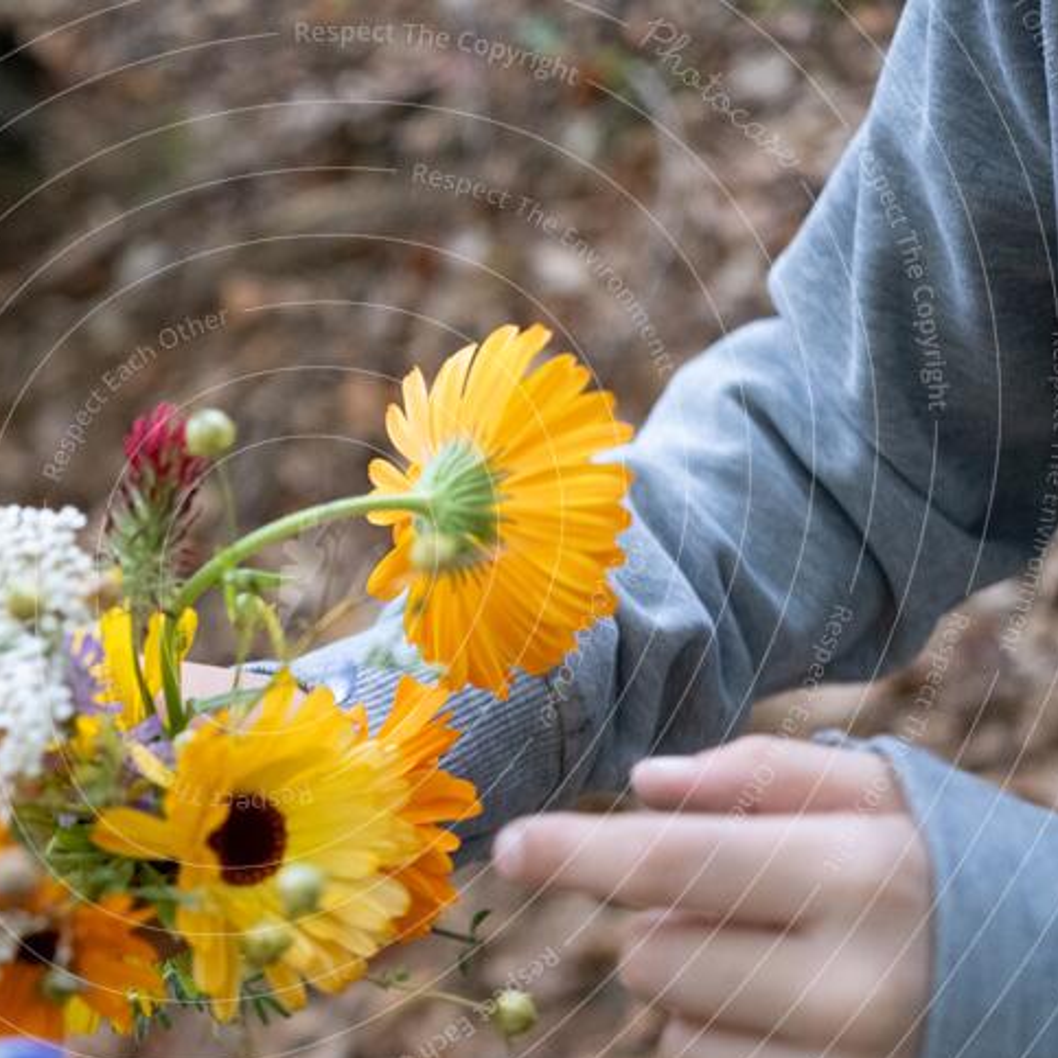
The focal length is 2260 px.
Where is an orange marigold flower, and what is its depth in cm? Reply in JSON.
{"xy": [502, 511], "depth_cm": 39.9}
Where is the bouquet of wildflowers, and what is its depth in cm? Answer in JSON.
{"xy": [128, 783], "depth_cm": 37.9}
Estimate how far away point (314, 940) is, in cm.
38.6
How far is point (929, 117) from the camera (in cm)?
51.9
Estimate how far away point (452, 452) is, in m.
0.40
